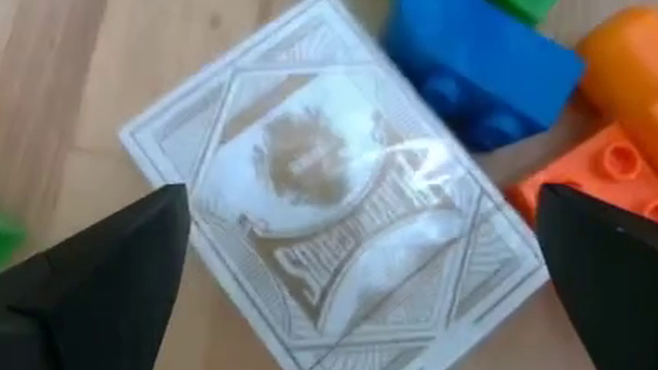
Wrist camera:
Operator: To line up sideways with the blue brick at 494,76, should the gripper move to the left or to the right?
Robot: right
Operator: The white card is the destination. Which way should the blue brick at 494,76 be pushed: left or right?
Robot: left
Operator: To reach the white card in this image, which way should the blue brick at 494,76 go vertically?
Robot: down
